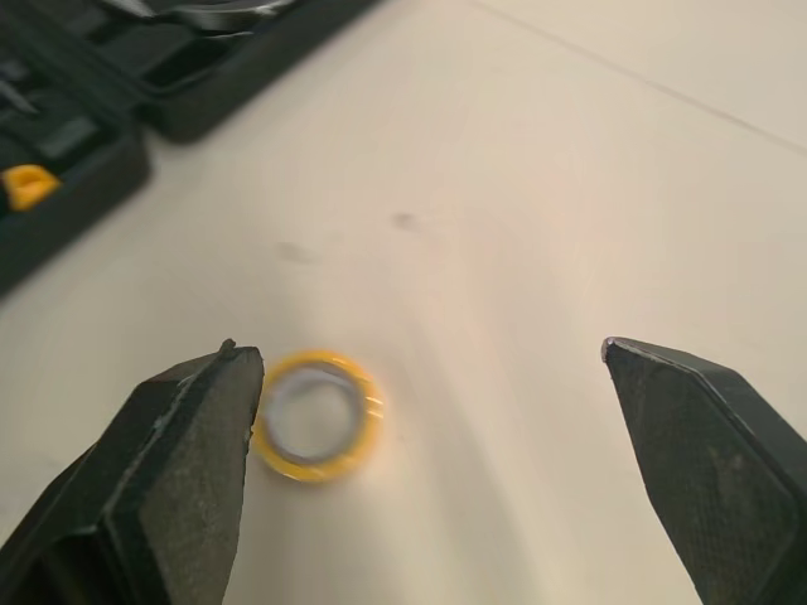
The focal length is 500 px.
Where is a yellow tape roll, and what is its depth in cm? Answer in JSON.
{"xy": [325, 469], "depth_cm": 15.8}
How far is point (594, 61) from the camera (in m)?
0.247
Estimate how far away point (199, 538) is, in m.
0.066
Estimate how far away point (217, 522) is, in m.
0.072
